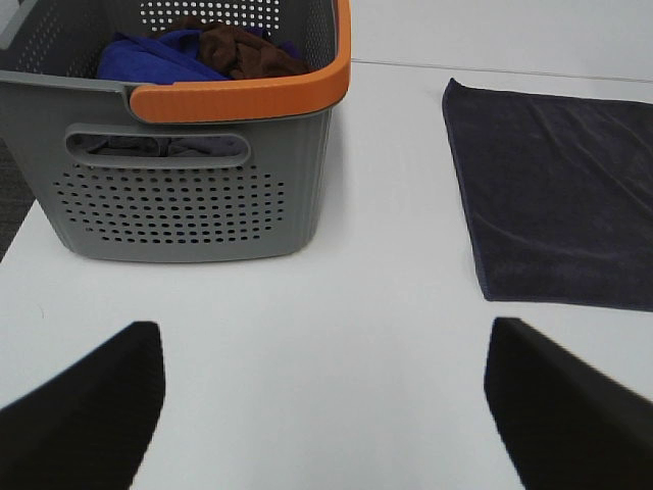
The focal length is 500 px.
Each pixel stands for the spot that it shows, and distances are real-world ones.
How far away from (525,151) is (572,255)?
0.523 feet

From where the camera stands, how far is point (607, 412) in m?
0.078

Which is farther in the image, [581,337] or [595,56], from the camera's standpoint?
[595,56]

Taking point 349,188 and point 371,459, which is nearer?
point 371,459

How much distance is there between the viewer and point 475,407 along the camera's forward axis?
0.385 m

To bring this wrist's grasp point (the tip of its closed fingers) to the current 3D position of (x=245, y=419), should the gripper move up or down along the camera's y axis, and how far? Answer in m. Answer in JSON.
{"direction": "down", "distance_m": 0.110}

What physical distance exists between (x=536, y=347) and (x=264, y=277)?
1.204 ft

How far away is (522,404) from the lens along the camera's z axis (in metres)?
0.103

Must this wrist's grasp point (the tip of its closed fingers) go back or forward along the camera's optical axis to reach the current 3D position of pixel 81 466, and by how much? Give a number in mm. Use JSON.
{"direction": "back", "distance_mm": 38}

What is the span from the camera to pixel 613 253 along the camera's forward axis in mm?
498

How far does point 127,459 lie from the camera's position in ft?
0.329

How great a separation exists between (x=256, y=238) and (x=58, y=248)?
7.24 inches

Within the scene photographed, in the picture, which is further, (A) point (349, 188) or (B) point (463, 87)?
(B) point (463, 87)

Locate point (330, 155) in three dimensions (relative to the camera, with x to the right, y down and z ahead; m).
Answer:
(0.006, -0.077, 0.576)

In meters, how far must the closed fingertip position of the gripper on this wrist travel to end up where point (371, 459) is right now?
0.271

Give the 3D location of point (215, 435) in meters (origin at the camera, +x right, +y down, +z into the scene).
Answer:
(-0.077, 0.150, 0.358)

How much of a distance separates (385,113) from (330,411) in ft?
1.286

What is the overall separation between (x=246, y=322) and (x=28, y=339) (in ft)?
0.552

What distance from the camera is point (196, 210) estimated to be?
39.5cm

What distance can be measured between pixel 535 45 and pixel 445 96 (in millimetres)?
238

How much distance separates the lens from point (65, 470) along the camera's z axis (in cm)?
7.7

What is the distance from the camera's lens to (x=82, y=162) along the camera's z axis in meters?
0.342

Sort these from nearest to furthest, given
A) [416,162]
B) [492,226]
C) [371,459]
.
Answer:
[371,459], [492,226], [416,162]

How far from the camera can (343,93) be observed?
348 mm

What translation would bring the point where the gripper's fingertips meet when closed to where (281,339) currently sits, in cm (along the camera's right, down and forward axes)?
(-3.5, 6.4, 29.2)

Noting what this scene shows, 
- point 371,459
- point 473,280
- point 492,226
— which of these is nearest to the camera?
point 371,459

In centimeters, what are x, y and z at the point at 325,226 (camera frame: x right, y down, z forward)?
(0.2, 0.3, 50.1)
